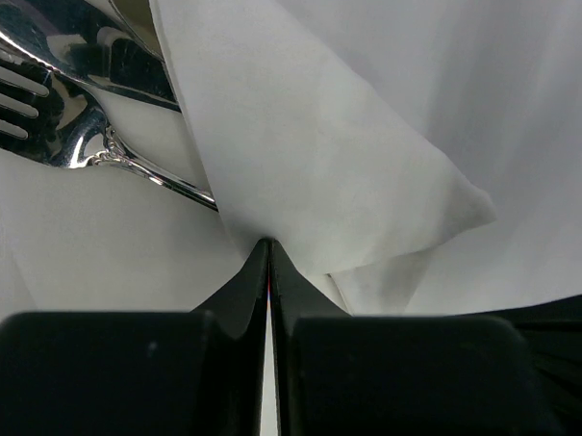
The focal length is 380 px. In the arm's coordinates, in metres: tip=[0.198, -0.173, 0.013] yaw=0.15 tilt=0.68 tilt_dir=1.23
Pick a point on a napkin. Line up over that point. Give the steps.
Napkin: at (314, 164)
Where the gripper would land: (262, 249)
Offset right in the picture ≈ 0.017 m
Offset up in the picture ≈ 0.035 m
Picture right, in the arm's axes = (cos(yaw), sin(yaw)) = (cos(0.15), sin(0.15)) = (0.989, 0.149)
Picture up, in the arm's axes = (-sin(yaw), cos(yaw)) = (-0.149, 0.989)
Move = offset right × picture right + offset up × picture up = 0.017 × (0.989, 0.149) + 0.035 × (-0.149, 0.989) = (0.012, 0.037) m
New position = tip + move = (0.198, -0.173) + (0.012, 0.037) = (0.210, -0.136) m
Length of the move = √(0.012² + 0.037²) = 0.039 m
Lined up before the move (within 0.02 m)? 0.039 ≥ 0.02, so no
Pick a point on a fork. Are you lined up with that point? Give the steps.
Fork: at (65, 128)
Where the gripper would land: (262, 249)
Offset right in the picture ≈ -0.064 m
Offset up in the picture ≈ 0.050 m
Picture right, in the arm's axes = (cos(yaw), sin(yaw)) = (cos(0.15), sin(0.15)) = (0.989, 0.149)
Picture up, in the arm's axes = (-sin(yaw), cos(yaw)) = (-0.149, 0.989)
Move = offset right × picture right + offset up × picture up = -0.064 × (0.989, 0.149) + 0.050 × (-0.149, 0.989) = (-0.071, 0.040) m
New position = tip + move = (0.198, -0.173) + (-0.071, 0.040) = (0.127, -0.133) m
Length of the move = √((-0.071)² + 0.040²) = 0.081 m
Lined up (within 0.02 m)? 0.081 ≥ 0.02, so no
